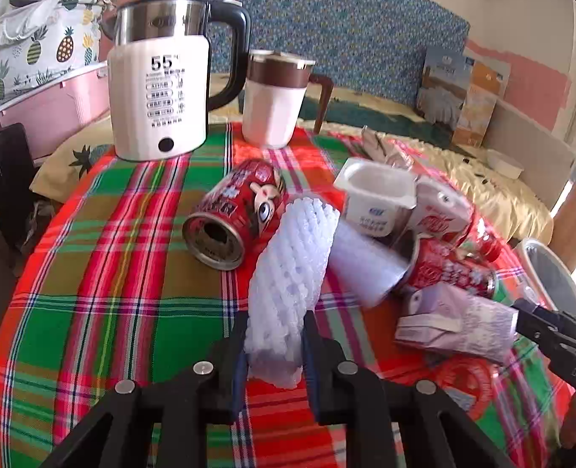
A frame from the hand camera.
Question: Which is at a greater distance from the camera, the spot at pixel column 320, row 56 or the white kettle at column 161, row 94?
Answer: The spot at pixel column 320, row 56.

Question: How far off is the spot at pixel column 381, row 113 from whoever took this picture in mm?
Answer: ~1152 millimetres.

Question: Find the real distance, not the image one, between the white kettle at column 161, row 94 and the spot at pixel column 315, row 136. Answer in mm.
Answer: ~257 millimetres.

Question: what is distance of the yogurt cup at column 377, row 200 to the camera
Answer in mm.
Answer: ~176 millimetres.

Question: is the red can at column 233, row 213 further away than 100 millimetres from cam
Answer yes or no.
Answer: Yes.

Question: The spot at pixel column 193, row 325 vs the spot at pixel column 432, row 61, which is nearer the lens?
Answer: The spot at pixel column 193, row 325.

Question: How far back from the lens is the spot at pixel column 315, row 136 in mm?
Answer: ~419 millimetres.

